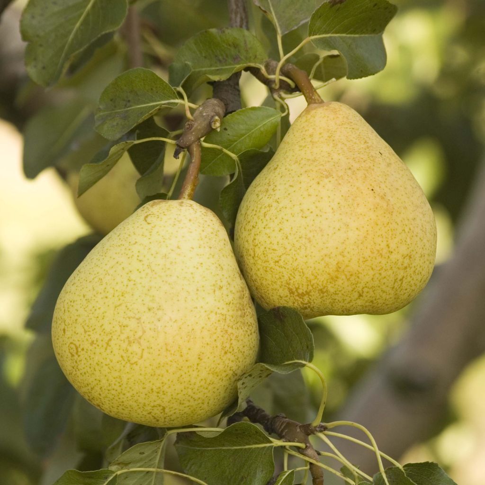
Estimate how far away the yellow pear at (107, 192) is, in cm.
109.8
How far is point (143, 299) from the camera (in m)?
0.900
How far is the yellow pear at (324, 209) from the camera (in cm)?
91.5
